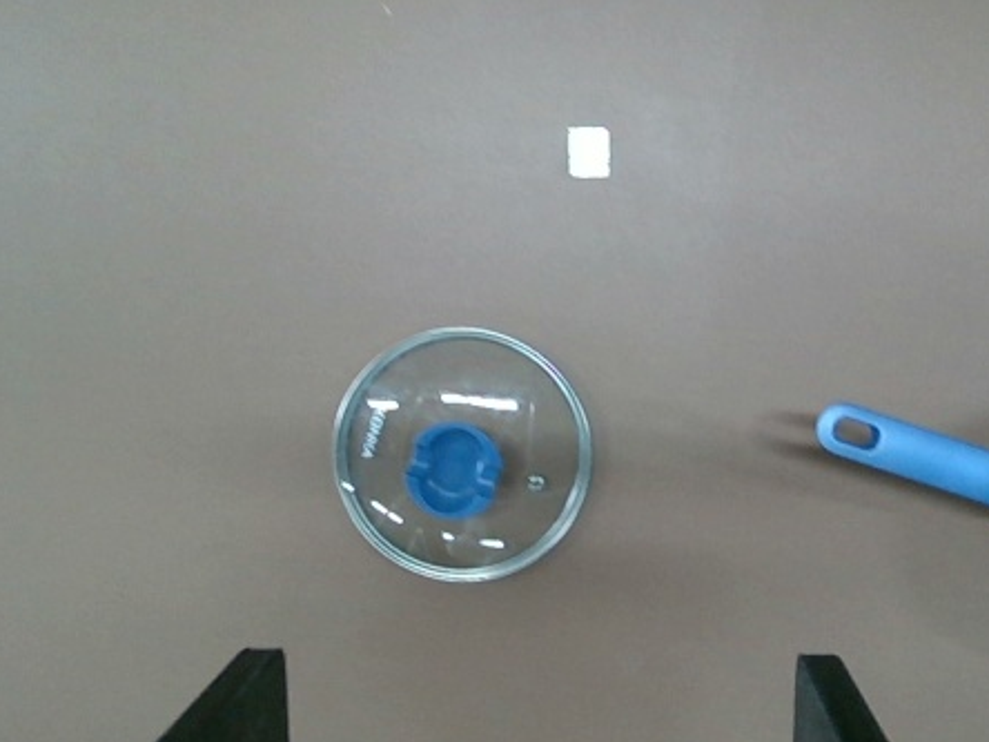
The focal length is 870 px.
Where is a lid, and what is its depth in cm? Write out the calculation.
Pixel: (462, 451)
Edges: (335, 454), (591, 454)
Span in the image = 591 − 335 = 256 px
Physical span ≈ 17.1 cm
Distance from the camera = focal length × physical span / span in the image = 870 × 17.1 / 256 = 58.1 cm
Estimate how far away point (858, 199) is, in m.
0.565
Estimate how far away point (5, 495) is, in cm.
57.8
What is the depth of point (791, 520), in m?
0.586
